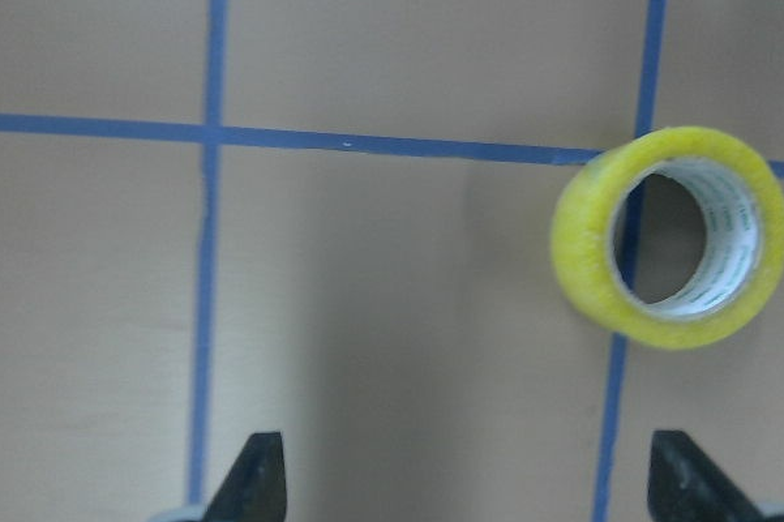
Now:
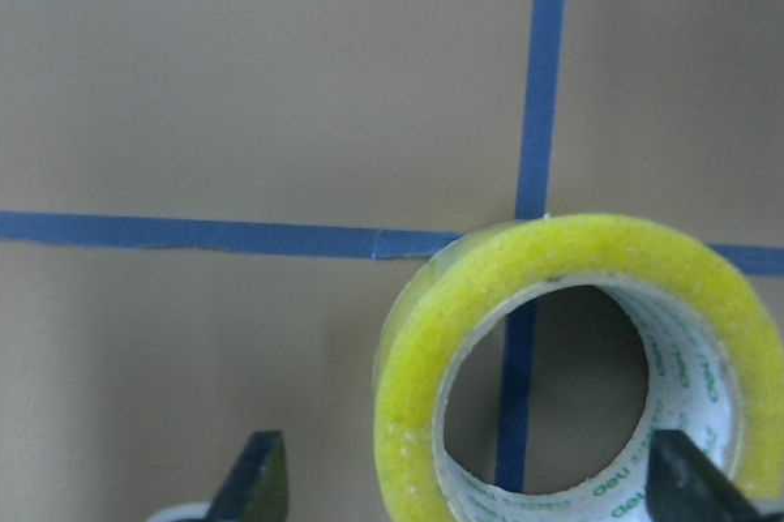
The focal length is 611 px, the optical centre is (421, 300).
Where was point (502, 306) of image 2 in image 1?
[644, 172]
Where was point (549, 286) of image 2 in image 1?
[667, 163]
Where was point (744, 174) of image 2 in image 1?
[762, 118]
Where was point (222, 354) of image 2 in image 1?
[466, 217]
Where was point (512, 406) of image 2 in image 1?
[627, 251]
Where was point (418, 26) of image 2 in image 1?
[581, 33]
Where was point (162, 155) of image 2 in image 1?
[439, 104]
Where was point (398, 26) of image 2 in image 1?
[571, 33]
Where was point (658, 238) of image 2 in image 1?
[720, 139]
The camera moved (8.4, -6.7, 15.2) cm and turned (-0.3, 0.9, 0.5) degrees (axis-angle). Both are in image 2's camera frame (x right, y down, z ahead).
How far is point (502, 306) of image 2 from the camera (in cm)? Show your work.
Match in image 1: (644, 172)
Lens distortion: small
Corrected for the turn = (644, 172) rotated by (0.3, -0.9, -0.5) degrees = (632, 167)
Disparity in y = 167 - 306 = -139 px
Pixels from centre = 167 - 300 = -133 px
Depth = (focal length · move down - pixels from centre · move ahead) / disparity = (611 · (-6.7) - (-133) · 15.2) / (-139) = (-4093.7 - (-2021.6)) / (-139) = -2072.1 / (-139) = 14.9 cm
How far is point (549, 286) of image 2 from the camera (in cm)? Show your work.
Match in image 1: (667, 163)
Lens distortion: small
Corrected for the turn = (667, 163) rotated by (0.3, -0.9, -0.5) degrees = (655, 158)
Disparity in y = 158 - 286 = -128 px
Pixels from centre = 158 - 300 = -142 px
Depth = (focal length · move down - pixels from centre · move ahead) / disparity = (611 · (-6.7) - (-142) · 15.2) / (-128) = (-4093.7 - (-2158.4)) / (-128) = -1935.3 / (-128) = 15.1 cm
